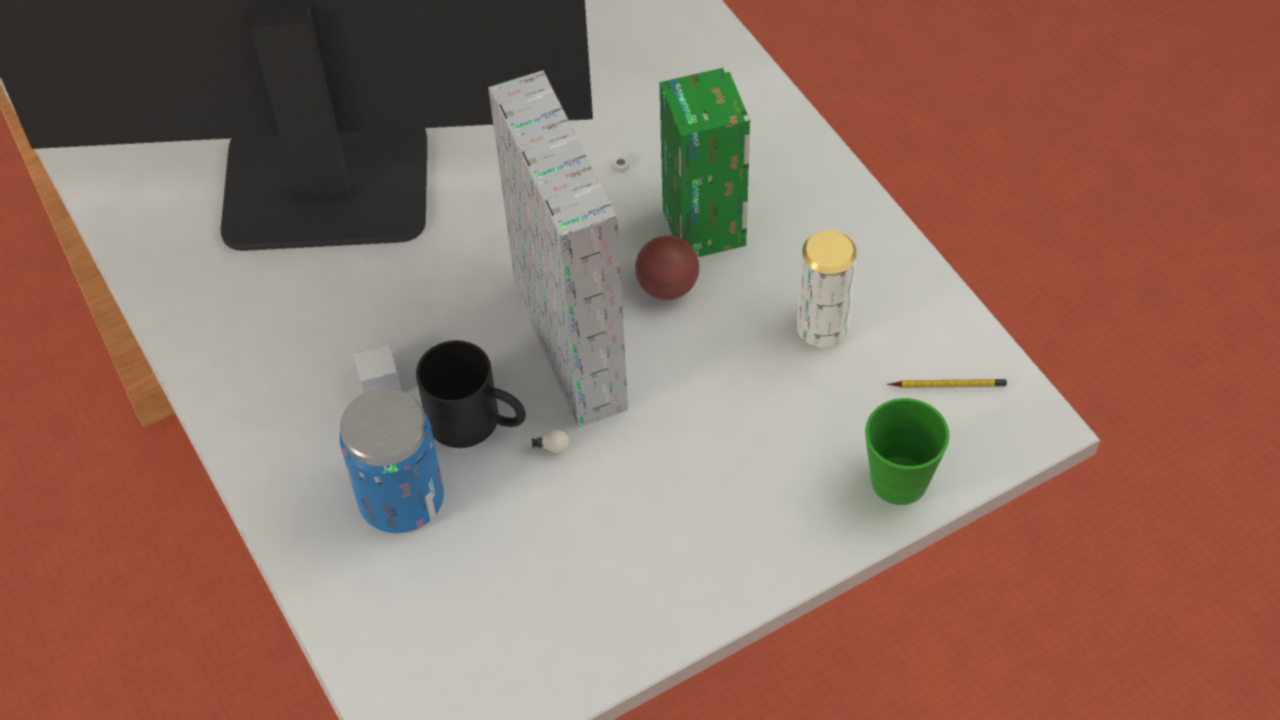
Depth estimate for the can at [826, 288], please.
That's 1.89 m.
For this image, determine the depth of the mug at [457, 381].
Close to 1.94 m.
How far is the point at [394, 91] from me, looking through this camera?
Around 1.99 m.
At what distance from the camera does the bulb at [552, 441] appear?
The depth is 1.89 m.
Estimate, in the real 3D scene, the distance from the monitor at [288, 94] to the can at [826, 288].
Straight line: 0.57 m.
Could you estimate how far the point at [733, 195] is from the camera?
It's 1.97 m away.
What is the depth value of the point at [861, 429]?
Its depth is about 1.92 m.
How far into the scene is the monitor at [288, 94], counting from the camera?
Estimated at 1.94 m.
